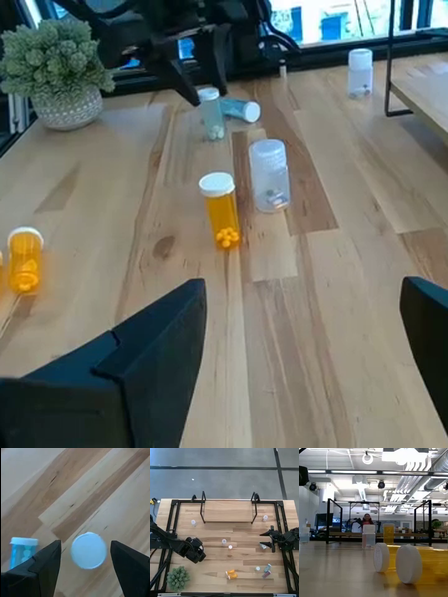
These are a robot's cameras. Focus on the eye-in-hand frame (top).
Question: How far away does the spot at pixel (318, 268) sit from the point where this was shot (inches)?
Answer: 12.1 inches

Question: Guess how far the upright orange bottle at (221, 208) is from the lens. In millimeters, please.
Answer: 318 millimeters

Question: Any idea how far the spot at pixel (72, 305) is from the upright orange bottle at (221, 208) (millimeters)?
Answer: 135 millimeters

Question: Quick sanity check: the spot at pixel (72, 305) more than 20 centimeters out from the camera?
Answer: yes

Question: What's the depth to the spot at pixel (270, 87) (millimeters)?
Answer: 655 millimeters

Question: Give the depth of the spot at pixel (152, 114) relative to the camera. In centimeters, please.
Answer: 63.0 centimeters

